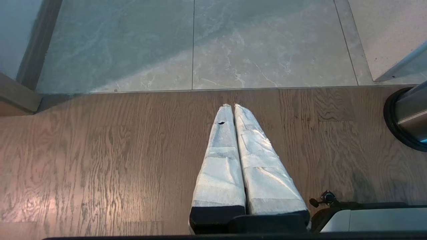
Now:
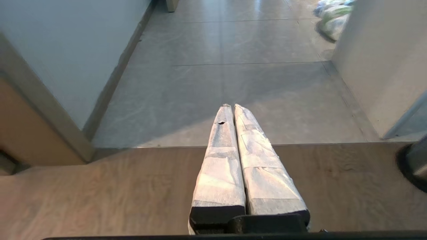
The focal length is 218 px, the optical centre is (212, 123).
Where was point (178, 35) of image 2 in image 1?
out of view
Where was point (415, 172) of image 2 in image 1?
[399, 121]
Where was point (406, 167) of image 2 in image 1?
[392, 116]
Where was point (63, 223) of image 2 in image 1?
[16, 180]
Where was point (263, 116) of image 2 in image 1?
[241, 51]
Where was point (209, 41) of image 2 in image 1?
out of view
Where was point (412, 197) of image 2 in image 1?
[388, 149]
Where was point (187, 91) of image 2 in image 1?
[149, 17]
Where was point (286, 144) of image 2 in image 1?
[263, 88]
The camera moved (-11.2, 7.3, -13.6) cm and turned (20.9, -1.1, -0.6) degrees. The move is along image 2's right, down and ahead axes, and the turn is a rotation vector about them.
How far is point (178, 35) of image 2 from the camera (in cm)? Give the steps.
In image 1: out of view, so can't triangulate
Estimated depth ≈ 160.3 cm
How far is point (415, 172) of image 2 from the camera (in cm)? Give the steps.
In image 1: (399, 121)
Lens distortion: small
With the camera's turn undone = (399, 121) rotated by (-20.9, 1.1, 0.6) degrees = (419, 207)
Disparity in y = 207 - 172 = 35 px
Pixels from centre = 207 - 123 = 84 px
Depth = (focal length × move down - pixels from centre × move ahead) / disparity = (218 × 7.3 - 84 × (-13.6)) / 35 = (1591.4 - (-1142.4)) / 35 = 2733.8 / 35 = 78.1 cm
